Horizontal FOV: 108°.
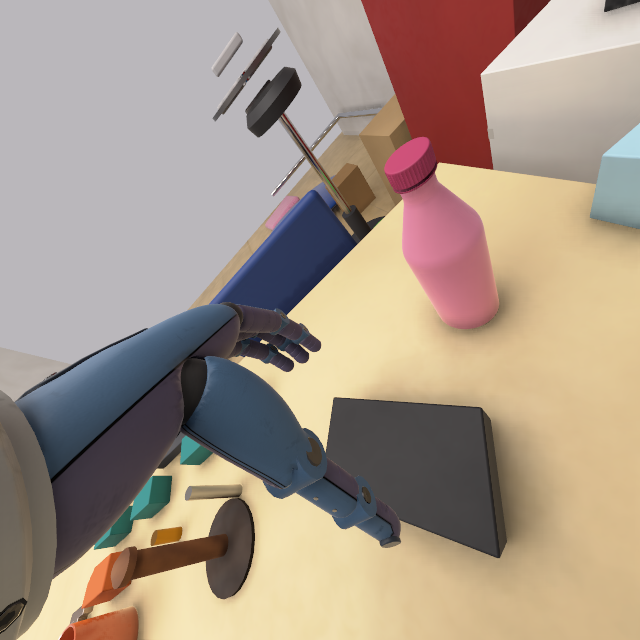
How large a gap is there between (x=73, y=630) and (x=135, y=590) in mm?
83

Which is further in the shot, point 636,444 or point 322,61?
point 322,61

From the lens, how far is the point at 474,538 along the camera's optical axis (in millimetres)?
170

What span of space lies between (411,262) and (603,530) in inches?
9.81

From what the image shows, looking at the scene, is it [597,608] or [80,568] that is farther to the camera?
[80,568]

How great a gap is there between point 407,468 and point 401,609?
0.14 meters

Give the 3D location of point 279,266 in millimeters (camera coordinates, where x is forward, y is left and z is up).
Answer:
(529, 92, 122)

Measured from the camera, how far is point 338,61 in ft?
6.45

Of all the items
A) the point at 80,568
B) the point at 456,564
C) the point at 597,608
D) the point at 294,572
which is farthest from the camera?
the point at 80,568

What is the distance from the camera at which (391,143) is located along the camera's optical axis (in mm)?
1114

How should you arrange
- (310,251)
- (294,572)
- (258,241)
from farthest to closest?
(258,241)
(310,251)
(294,572)

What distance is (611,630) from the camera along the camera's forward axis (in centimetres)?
15.5

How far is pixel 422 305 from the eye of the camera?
0.35 metres

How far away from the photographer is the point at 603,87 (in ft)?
0.93

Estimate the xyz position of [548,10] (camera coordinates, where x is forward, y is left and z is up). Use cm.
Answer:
(34.5, -33.9, 45.9)

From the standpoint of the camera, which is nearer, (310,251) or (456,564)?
(456,564)

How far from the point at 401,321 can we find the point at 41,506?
1.184 feet

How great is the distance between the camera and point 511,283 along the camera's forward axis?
285 mm

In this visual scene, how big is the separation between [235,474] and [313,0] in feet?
9.48

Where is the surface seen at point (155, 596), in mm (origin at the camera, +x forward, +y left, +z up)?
(415, 294, -494)

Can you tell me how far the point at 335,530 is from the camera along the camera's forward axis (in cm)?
28.4

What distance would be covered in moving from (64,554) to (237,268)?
3.35 meters

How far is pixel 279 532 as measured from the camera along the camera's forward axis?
1.071 ft
